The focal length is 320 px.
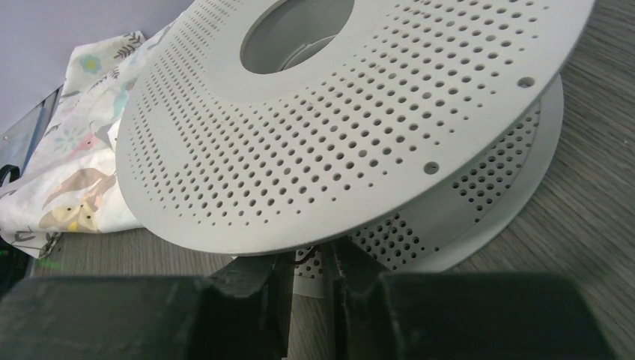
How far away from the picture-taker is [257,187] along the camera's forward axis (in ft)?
0.32

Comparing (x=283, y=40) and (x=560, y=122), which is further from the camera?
(x=283, y=40)

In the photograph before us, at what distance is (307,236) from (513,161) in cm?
9.7

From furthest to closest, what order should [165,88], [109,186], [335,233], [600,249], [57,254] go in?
[57,254], [109,186], [165,88], [600,249], [335,233]

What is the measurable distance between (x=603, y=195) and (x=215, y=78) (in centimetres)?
15.4

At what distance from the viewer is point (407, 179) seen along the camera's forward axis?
0.253 ft

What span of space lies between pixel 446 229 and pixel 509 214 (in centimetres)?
2.4

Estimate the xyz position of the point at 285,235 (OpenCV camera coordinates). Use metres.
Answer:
(-0.007, 0.014, 0.085)

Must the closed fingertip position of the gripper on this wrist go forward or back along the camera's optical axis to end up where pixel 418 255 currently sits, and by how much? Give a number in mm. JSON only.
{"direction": "back", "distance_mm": 20}

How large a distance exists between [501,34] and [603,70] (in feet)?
0.28

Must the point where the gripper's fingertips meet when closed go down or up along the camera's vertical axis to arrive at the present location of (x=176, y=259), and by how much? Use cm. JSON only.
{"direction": "down", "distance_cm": 2.7}

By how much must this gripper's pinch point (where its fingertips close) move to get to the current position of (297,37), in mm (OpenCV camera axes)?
(-5, -94, 19)

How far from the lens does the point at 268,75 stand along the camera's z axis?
0.402ft

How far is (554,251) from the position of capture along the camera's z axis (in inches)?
4.37

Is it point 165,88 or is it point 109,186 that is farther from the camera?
point 109,186

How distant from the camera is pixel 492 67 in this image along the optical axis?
0.08 metres

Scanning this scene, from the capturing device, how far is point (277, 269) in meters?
0.09

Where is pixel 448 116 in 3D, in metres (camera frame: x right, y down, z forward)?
(0.033, -0.017, 0.080)

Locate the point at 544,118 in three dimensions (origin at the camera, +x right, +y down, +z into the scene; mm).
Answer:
(96, -27, 132)

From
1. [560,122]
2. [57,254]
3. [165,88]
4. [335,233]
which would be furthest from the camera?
[57,254]

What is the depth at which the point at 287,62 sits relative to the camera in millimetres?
169

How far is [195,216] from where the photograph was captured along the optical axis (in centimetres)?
10.3

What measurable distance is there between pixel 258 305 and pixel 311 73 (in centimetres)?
7.7

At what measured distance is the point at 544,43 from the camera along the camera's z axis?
78 millimetres

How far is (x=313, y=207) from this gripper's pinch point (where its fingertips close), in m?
0.07

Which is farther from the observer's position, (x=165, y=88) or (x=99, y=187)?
(x=99, y=187)

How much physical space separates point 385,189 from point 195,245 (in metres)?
0.06
